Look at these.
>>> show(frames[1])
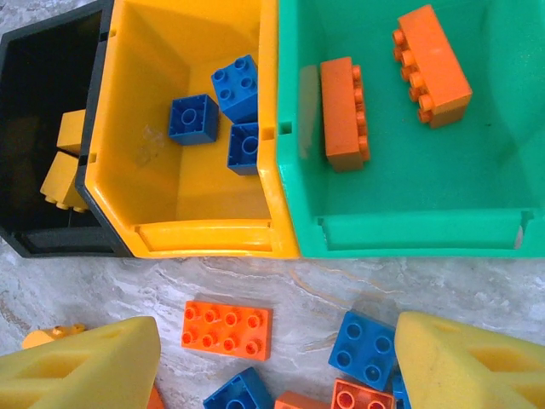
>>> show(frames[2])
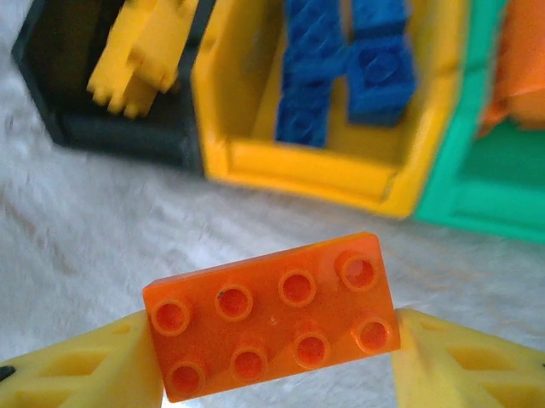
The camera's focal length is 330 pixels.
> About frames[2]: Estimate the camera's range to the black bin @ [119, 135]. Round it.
about 21 cm
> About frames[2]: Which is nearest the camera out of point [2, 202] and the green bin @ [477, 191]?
the green bin @ [477, 191]
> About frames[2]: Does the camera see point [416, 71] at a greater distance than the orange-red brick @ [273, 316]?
yes
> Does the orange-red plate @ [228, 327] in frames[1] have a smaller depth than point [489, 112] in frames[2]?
no
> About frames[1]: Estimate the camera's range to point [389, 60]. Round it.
about 23 cm
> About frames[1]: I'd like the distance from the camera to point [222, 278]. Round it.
about 24 cm
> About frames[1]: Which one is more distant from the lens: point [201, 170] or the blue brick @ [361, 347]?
point [201, 170]
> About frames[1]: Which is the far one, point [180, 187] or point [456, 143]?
point [180, 187]
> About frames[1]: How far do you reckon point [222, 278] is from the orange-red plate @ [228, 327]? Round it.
about 4 cm
